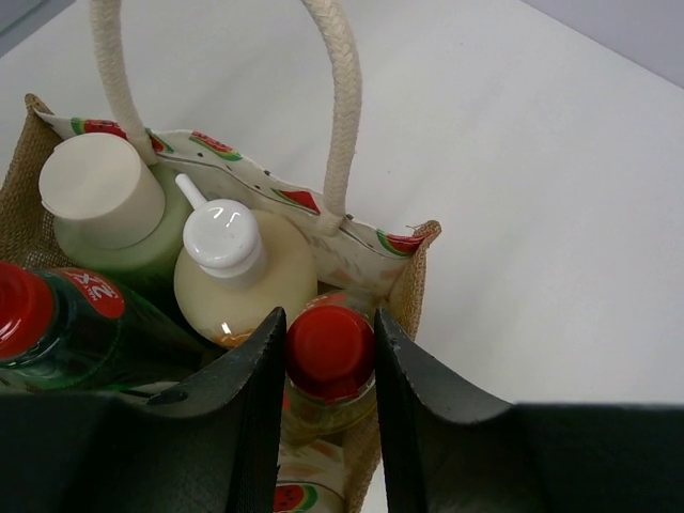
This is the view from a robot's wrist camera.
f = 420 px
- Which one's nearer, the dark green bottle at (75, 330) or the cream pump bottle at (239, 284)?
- The dark green bottle is closer to the camera.
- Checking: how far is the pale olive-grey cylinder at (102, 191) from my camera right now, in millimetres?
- It's 188 mm away.
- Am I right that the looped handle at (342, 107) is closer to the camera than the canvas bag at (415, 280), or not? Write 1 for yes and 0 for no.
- 1
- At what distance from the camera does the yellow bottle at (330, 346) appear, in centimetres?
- Around 12.1 cm.
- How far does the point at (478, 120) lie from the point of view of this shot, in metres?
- 0.393 m.
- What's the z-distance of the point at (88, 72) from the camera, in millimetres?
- 400 mm from the camera.
